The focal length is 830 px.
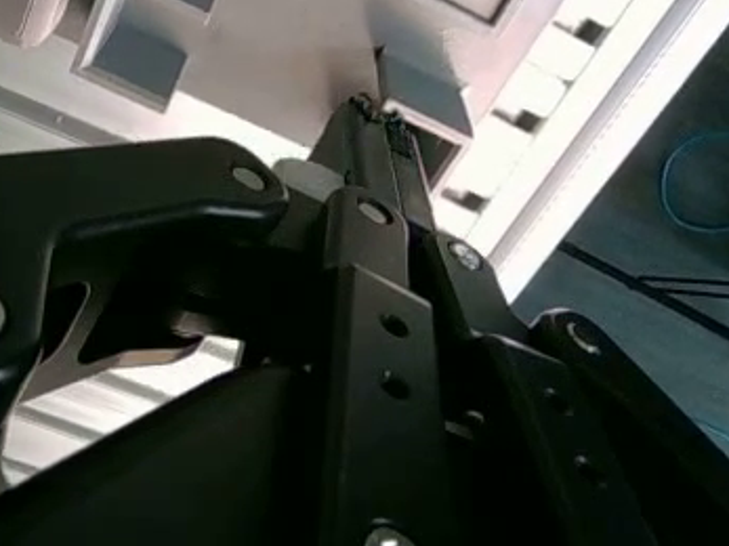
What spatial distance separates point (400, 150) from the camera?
6.34 inches

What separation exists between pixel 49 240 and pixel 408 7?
22.2 centimetres

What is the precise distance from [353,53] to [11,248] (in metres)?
0.227

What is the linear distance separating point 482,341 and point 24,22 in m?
0.099

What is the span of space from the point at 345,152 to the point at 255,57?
0.156 meters

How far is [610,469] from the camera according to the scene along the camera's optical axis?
90mm

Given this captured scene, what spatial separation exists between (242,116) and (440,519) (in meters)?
0.252

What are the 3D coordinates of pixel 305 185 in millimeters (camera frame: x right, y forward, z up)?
(-10, 134, 14)

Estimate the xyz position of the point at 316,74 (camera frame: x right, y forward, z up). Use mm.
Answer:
(-18, 296, 72)

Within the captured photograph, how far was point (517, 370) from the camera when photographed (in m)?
0.099

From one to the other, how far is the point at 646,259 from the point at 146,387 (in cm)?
118.9

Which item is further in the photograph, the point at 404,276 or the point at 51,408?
the point at 51,408

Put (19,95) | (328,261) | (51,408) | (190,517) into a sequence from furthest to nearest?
(51,408)
(19,95)
(328,261)
(190,517)

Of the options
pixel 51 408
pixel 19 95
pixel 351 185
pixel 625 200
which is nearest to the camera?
pixel 351 185

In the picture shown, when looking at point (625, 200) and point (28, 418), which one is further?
point (625, 200)

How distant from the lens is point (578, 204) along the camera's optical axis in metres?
0.342

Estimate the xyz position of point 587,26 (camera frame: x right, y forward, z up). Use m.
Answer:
(0.080, 0.299, 0.089)

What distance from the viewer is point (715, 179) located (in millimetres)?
1343

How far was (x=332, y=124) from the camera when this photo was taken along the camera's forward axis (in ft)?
0.536

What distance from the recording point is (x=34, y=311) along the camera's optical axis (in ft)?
0.251

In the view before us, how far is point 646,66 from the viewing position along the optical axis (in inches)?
12.11

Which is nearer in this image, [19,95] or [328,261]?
[328,261]

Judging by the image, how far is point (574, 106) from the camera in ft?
1.034
